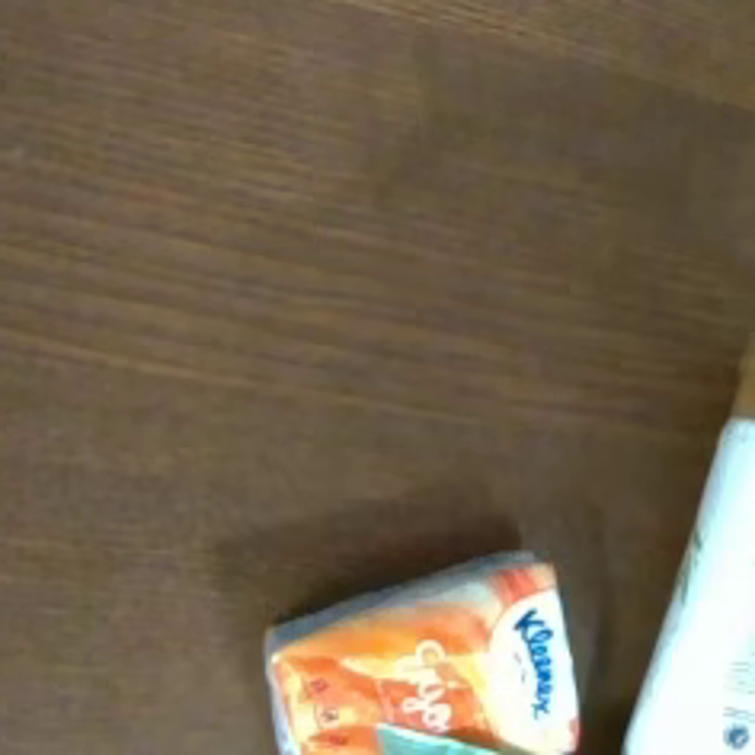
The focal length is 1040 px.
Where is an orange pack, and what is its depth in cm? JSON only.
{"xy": [436, 654], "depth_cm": 25.8}
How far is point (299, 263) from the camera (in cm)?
27.3
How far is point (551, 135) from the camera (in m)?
0.296
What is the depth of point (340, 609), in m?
0.268
